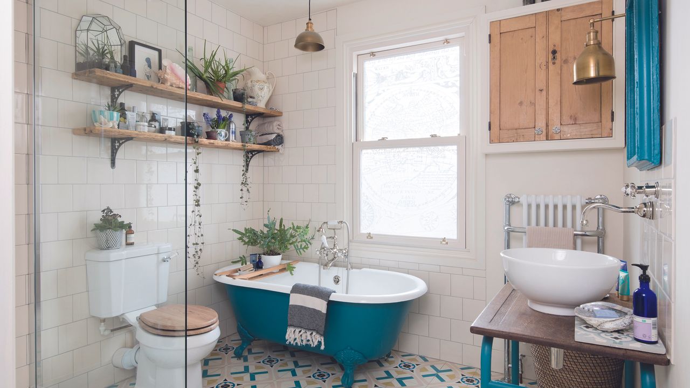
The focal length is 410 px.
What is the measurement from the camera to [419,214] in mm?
3240

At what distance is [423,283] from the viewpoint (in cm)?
288

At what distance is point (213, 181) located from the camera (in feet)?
11.4

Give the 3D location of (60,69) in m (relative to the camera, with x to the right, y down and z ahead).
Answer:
(-0.92, -0.40, 1.32)

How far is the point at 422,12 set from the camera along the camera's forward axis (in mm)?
3131

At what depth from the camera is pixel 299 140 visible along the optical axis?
3.70m

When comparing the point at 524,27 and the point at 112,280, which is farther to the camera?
the point at 524,27

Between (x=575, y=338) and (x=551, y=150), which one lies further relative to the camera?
(x=551, y=150)

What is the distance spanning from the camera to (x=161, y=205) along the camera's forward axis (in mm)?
1364

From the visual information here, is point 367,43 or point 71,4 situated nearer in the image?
point 71,4

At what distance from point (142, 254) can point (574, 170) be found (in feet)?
8.38

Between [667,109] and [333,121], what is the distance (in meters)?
2.53

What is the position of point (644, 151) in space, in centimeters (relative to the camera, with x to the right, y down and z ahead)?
(102, -15, 138)

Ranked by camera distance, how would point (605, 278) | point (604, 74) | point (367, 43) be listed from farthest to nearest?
point (367, 43)
point (604, 74)
point (605, 278)

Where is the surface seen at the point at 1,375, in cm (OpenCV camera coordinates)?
(-59, 31, 69)

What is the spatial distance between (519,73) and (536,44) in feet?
0.64

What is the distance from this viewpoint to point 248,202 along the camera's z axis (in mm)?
3797

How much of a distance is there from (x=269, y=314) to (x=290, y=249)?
2.97ft

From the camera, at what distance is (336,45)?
348 centimetres

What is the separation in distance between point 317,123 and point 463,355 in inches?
87.6

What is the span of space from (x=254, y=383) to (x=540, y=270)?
2.11 metres

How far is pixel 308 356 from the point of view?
3.16 m

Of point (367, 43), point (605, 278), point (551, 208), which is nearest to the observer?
point (605, 278)
